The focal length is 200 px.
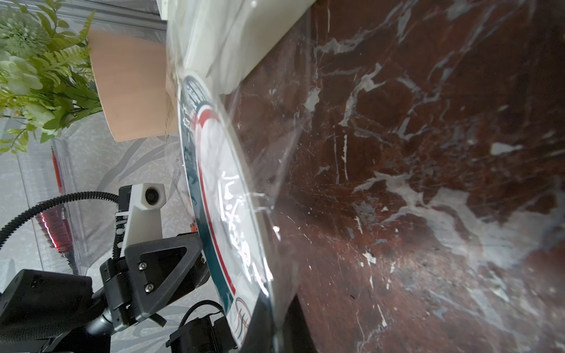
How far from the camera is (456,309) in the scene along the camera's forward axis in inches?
4.18

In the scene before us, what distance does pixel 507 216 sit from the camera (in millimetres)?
85

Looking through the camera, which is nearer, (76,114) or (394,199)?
(394,199)

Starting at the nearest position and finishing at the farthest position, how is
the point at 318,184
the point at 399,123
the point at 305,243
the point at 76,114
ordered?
1. the point at 399,123
2. the point at 318,184
3. the point at 305,243
4. the point at 76,114

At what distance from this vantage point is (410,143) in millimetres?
112

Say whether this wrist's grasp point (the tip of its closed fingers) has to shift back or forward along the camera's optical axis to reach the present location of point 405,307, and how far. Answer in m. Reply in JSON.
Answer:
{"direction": "forward", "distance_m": 0.035}

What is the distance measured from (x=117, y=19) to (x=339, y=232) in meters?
0.785

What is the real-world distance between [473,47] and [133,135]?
1.619 feet

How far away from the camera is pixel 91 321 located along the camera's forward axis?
22.5cm

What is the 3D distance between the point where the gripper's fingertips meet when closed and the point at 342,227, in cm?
9.0

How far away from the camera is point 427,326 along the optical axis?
12.0cm

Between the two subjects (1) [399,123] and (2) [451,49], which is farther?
(1) [399,123]

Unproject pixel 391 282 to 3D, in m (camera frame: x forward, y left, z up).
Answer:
(0.136, -0.079, -0.067)

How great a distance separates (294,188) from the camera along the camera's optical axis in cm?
21.4

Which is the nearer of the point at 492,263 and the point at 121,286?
the point at 492,263

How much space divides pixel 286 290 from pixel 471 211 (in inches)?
3.71

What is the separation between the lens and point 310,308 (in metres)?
0.226

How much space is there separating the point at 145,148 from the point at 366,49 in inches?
27.01

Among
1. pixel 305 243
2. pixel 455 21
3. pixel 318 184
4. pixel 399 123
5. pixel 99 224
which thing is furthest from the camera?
pixel 99 224

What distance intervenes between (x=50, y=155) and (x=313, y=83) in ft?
2.309

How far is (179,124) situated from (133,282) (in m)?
0.155

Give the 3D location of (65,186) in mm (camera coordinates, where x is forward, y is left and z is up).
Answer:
(529, 563, -20)

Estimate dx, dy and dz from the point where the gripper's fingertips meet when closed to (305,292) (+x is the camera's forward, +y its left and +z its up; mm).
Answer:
(135, -34, -73)

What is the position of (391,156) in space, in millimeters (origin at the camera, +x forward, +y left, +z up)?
(122, -71, 13)

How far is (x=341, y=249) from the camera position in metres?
0.171

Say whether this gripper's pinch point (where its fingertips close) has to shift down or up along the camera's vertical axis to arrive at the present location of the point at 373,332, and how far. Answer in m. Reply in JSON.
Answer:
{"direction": "down", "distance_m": 0.063}

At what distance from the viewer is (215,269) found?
0.541 ft
